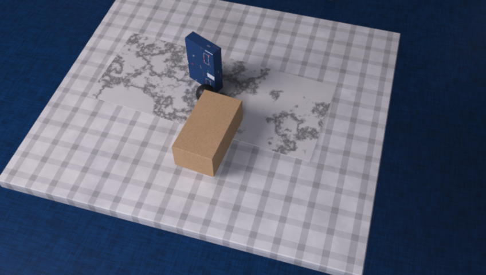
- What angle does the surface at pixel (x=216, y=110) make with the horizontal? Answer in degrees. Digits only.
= 0
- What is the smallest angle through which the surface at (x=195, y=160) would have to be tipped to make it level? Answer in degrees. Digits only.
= 90
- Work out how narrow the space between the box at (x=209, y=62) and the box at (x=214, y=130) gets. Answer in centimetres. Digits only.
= 4.5
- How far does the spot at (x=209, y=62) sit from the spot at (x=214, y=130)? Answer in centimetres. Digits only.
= 15.7
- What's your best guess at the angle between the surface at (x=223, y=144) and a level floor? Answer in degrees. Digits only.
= 89
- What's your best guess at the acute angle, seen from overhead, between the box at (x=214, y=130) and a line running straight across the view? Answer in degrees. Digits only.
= 69
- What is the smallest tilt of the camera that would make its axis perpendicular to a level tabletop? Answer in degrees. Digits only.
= 36
